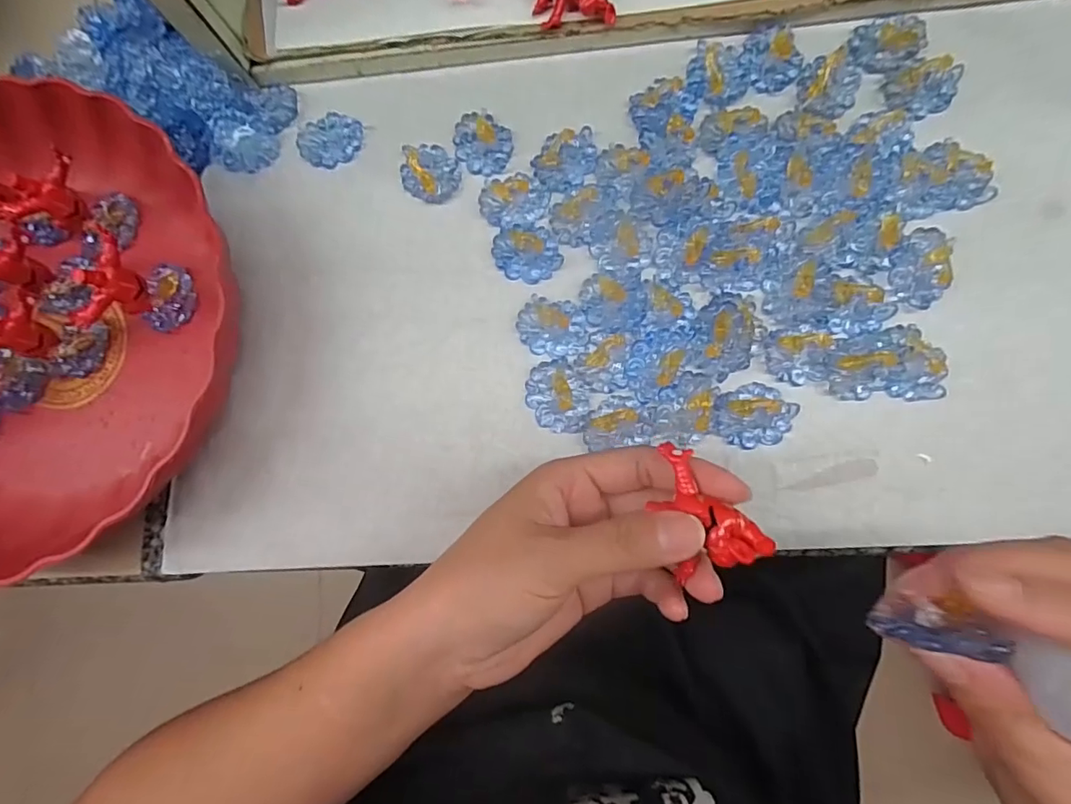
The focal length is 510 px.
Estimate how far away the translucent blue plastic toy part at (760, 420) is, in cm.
25.0
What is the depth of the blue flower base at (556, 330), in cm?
26.6
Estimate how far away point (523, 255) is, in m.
0.269
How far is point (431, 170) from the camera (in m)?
0.276
